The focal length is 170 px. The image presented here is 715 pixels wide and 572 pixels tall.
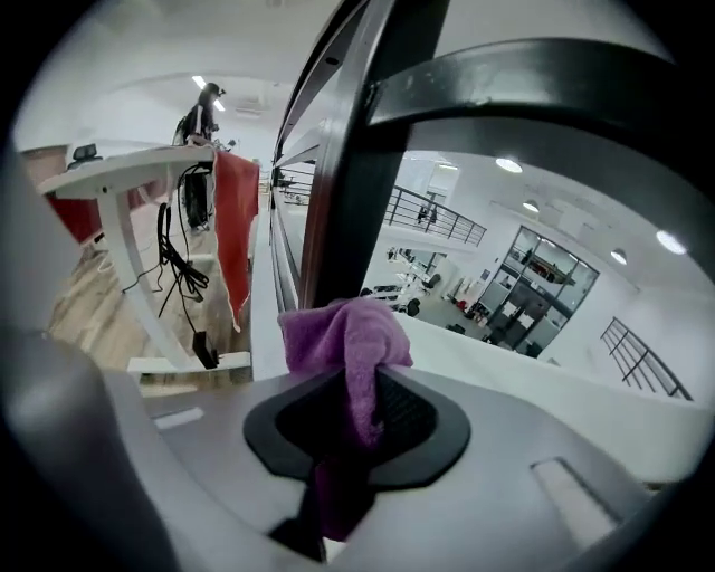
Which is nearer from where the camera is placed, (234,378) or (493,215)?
(234,378)

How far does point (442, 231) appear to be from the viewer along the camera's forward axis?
4839 mm

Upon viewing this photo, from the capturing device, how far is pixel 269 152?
16.447ft

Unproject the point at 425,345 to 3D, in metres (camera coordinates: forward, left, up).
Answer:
(1.789, -0.720, -0.750)

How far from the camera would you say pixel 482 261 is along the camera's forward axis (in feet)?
20.171

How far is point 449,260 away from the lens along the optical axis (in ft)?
23.572

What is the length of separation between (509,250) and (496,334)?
11.228 ft

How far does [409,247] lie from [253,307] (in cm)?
385.4

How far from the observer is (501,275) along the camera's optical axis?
5722 millimetres

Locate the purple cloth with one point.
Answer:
(341, 336)

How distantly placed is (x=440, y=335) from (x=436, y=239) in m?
3.533

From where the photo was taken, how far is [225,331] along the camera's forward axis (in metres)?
0.694

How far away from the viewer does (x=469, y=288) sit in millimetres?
6613

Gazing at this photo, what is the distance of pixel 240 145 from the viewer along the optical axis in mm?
4399

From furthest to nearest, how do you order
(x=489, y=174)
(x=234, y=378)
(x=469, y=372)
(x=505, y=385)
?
(x=489, y=174) → (x=469, y=372) → (x=505, y=385) → (x=234, y=378)

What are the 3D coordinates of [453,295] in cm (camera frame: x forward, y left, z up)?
(724.8, -421.7, -70.6)

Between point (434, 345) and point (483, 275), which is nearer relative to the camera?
point (434, 345)

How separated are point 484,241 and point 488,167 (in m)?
3.119
